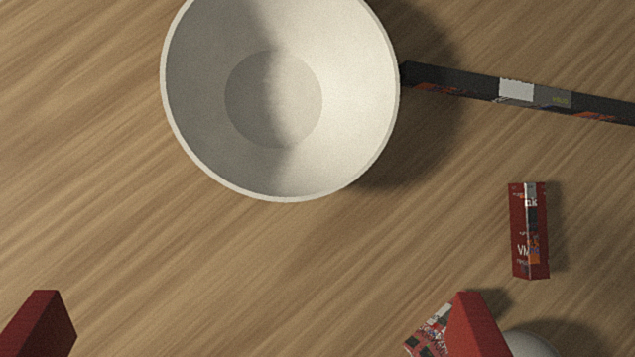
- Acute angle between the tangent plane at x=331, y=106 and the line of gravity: 41 deg
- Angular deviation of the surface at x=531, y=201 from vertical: 88 deg
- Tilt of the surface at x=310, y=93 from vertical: 90 deg
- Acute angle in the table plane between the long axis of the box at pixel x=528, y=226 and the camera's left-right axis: 88 deg
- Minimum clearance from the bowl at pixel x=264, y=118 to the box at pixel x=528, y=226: 12 cm
